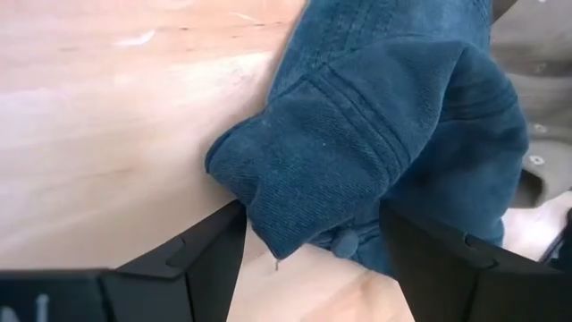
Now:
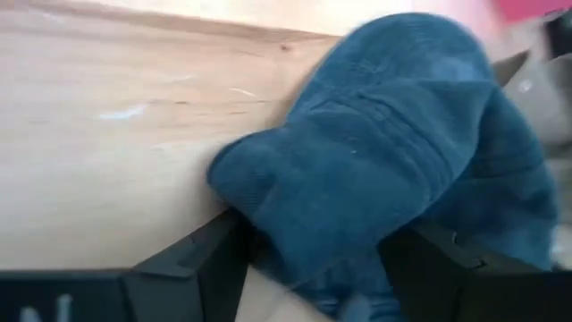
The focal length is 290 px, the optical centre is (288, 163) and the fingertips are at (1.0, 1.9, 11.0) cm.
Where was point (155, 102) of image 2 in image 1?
[162, 29]
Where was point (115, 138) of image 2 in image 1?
[132, 62]
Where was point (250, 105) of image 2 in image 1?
[248, 29]
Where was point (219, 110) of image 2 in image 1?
[220, 34]
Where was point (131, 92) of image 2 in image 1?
[140, 20]
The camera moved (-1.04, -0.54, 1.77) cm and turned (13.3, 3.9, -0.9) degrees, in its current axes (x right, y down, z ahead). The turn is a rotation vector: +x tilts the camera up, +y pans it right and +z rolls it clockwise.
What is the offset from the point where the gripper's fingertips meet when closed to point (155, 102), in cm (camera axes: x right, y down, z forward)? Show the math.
Match in image 1: (162, 29)
Lens distortion: small
With the camera's turn undone = (162, 29) rotated by (-13.3, -3.9, 0.9) degrees = (150, 99)
Parallax in x = 150 - 155 = -5 px, too small to triangulate
Depth ≈ 9.8 cm
Right of the camera = (x - centre x) · depth / focal length = (155 - 288) · 9.8 / 290 = -4.5 cm
Down from the camera = (y - centre y) · depth / focal length = (102 - 163) · 9.8 / 290 = -2.1 cm
From the fingertips = (right, down, depth) - fingertips = (-4.5, -2.1, 9.8) - (1.0, 1.9, 11.0) = (-5.5, -4.0, -1.2) cm
Would the fingertips close on that exact spot? no
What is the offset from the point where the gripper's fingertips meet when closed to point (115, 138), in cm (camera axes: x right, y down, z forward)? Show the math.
Match in image 1: (132, 62)
Lens distortion: small
With the camera's turn undone = (132, 62) rotated by (-13.3, -3.9, 0.9) degrees = (116, 128)
Parallax in y = 128 - 138 = -10 px
Pixels from centre = 128 - 163 = -35 px
Depth = (focal length · move down - pixels from centre · move ahead) / parallax = (290 · (-0.54) - (-35) · 1.77) / (-10) = (-156.6 - (-61.95)) / (-10) = -94.65 / (-10) = 9.5 cm
Right of the camera = (x - centre x) · depth / focal length = (115 - 288) · 9.5 / 290 = -5.7 cm
Down from the camera = (y - centre y) · depth / focal length = (138 - 163) · 9.5 / 290 = -0.8 cm
From the fingertips = (right, down, depth) - fingertips = (-5.7, -0.8, 9.5) - (1.0, 1.9, 11.0) = (-6.7, -2.7, -1.5) cm
Would the fingertips close on that exact spot? no
